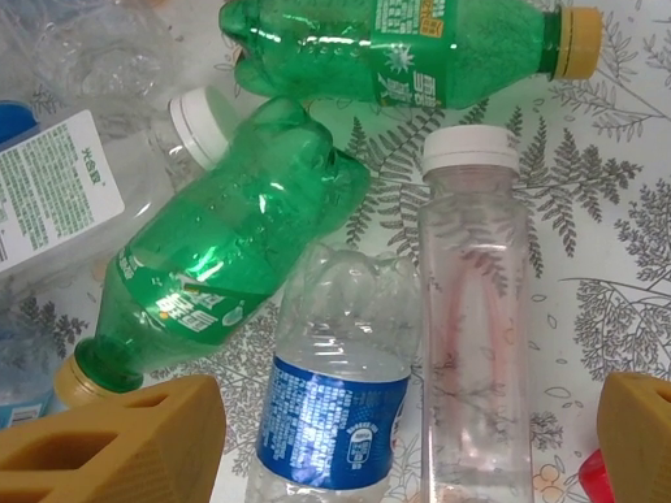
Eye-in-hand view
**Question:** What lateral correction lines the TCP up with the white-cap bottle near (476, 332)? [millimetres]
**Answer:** right 27

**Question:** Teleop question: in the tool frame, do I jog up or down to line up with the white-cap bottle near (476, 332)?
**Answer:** down

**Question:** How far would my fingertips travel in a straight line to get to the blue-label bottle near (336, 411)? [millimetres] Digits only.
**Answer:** 105

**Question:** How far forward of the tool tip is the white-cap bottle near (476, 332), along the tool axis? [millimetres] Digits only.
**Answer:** 93

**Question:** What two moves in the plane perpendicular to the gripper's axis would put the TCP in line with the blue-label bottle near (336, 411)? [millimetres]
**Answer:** left 27, down 76

